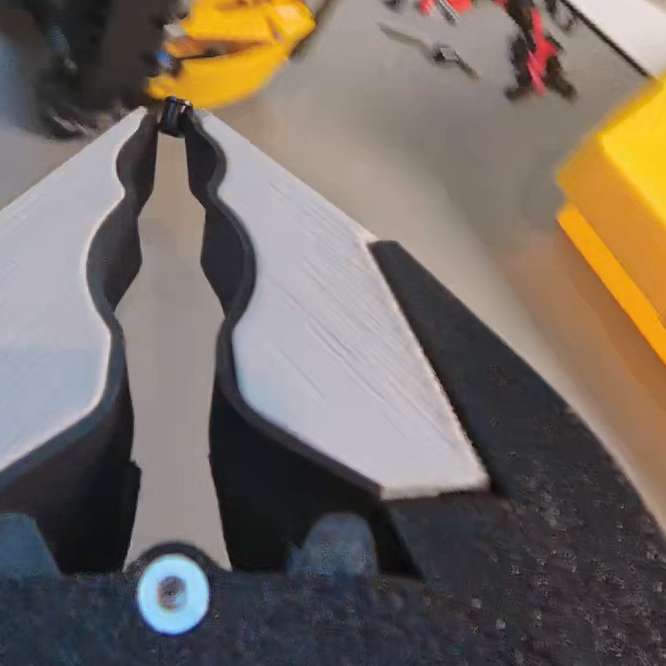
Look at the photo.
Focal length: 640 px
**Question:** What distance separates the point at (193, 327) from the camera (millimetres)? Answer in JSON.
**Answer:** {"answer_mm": 217}

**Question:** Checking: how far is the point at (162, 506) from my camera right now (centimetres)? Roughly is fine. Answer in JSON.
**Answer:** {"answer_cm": 19}

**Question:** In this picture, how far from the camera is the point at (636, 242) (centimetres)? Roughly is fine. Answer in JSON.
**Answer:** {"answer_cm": 26}

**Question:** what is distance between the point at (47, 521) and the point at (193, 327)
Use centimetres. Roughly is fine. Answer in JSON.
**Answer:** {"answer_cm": 15}

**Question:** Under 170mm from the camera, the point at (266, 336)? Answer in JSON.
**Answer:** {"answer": true}

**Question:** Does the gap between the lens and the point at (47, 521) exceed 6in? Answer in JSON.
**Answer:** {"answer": false}

